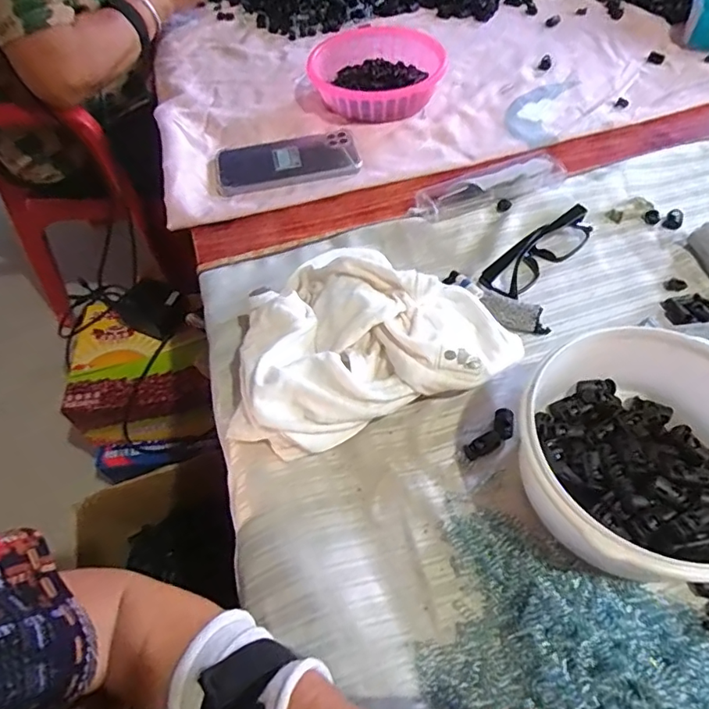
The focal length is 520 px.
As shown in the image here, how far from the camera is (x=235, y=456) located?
40.1cm

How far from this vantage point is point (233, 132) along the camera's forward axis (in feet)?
2.220

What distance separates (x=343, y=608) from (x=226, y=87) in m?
0.736

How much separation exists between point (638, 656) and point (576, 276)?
0.320 meters

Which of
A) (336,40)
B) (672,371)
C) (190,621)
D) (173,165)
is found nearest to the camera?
(190,621)

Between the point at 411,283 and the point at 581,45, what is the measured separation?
0.595 metres

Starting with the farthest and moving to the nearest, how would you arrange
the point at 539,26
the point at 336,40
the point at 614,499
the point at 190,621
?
the point at 539,26, the point at 336,40, the point at 614,499, the point at 190,621

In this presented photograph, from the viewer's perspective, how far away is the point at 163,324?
867mm

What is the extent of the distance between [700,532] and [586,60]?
68.5 centimetres

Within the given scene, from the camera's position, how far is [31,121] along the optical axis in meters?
0.709

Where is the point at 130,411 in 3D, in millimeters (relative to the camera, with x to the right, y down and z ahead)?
(-326, 83, 758)

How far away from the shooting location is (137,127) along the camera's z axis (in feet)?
2.728

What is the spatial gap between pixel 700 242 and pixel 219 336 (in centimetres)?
45.6

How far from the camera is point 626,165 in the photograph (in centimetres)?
56.8

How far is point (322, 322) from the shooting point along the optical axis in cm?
42.2

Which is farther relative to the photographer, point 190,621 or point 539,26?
point 539,26

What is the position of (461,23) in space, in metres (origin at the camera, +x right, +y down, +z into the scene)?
(0.173, -0.534, 0.837)

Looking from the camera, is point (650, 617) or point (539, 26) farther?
point (539, 26)

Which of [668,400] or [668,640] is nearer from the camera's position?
[668,640]

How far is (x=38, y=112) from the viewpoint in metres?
0.694

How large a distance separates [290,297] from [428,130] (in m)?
0.362

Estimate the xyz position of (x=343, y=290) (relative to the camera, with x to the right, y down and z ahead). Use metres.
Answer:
(-0.009, -0.052, 0.424)

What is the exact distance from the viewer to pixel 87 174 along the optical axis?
0.830m
